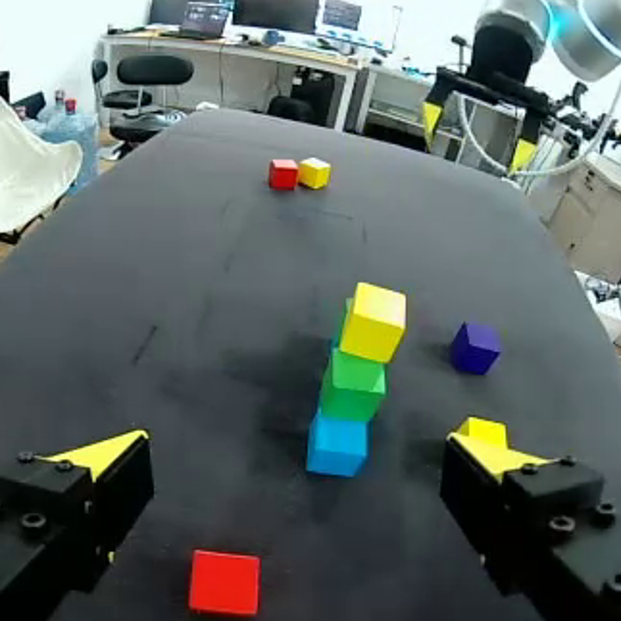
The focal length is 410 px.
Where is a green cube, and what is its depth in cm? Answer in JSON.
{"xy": [350, 393], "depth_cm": 21.6}
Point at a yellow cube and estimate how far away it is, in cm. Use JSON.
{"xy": [373, 331], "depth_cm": 21.9}
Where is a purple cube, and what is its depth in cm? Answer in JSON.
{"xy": [475, 345], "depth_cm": 30.5}
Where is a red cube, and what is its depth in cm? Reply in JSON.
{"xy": [223, 579], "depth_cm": 14.9}
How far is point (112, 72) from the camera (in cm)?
246.7
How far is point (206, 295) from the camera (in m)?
0.340
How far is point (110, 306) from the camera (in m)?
0.308
